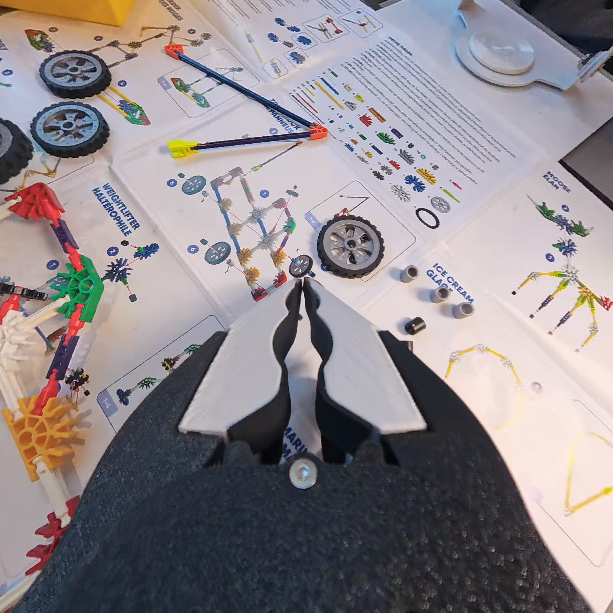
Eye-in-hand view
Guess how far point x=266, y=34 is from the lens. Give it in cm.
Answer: 23.4 centimetres
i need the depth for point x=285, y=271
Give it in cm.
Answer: 16.9 centimetres
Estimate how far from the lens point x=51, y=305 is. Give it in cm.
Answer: 13.5 centimetres
